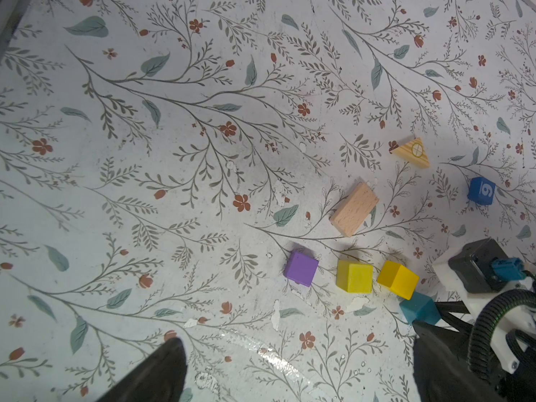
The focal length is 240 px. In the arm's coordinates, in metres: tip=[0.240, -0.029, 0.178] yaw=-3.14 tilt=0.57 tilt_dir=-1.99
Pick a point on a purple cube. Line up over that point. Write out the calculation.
Purple cube: pixel (301, 265)
Going straight down, the gripper lands at: (258, 271)
Gap right in the image ≈ 0.045 m
Gap up in the image ≈ 0.006 m
Image right, in the arm's axes = (cos(yaw), sin(yaw)) = (cos(-3.14), sin(-3.14)) = (-1.000, -0.002)
Image up, in the arm's axes = (-sin(yaw), cos(yaw)) = (0.002, -1.000)
Move = gap right × image right + gap up × image up = 0.045 × (-1.000, -0.002) + 0.006 × (0.002, -1.000) = (-0.045, -0.006) m
Target = tip + move = (0.240, -0.029) + (-0.045, -0.006) = (0.195, -0.035) m
Distance to move = √((-0.045)² + (-0.006)²) = 0.045 m
Lined up already (within 0.02 m)? 0.045 ≥ 0.02, so no
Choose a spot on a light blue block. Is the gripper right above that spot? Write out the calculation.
Light blue block: pixel (419, 309)
Going straight down, the gripper lands at: (258, 271)
Gap right in the image ≈ 0.188 m
Gap up in the image ≈ -0.046 m
Image right, in the arm's axes = (cos(yaw), sin(yaw)) = (cos(-3.14), sin(-3.14)) = (-1.000, -0.002)
Image up, in the arm's axes = (-sin(yaw), cos(yaw)) = (0.002, -1.000)
Move = gap right × image right + gap up × image up = 0.188 × (-1.000, -0.002) + (-0.046) × (0.002, -1.000) = (-0.188, 0.046) m
Target = tip + move = (0.240, -0.029) + (-0.188, 0.046) = (0.052, 0.017) m
Distance to move = √((-0.188)² + 0.046²) = 0.194 m
Lined up (within 0.02 m)? 0.194 ≥ 0.02, so no
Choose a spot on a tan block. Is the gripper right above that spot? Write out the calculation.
Tan block: pixel (354, 210)
Going straight down, the gripper lands at: (258, 271)
Gap right in the image ≈ 0.111 m
Gap up in the image ≈ 0.064 m
Image right, in the arm's axes = (cos(yaw), sin(yaw)) = (cos(-3.14), sin(-3.14)) = (-1.000, -0.002)
Image up, in the arm's axes = (-sin(yaw), cos(yaw)) = (0.002, -1.000)
Move = gap right × image right + gap up × image up = 0.111 × (-1.000, -0.002) + 0.064 × (0.002, -1.000) = (-0.111, -0.064) m
Target = tip + move = (0.240, -0.029) + (-0.111, -0.064) = (0.129, -0.093) m
Distance to move = √((-0.111)² + (-0.064)²) = 0.128 m
Lined up (within 0.02 m)? 0.128 ≥ 0.02, so no
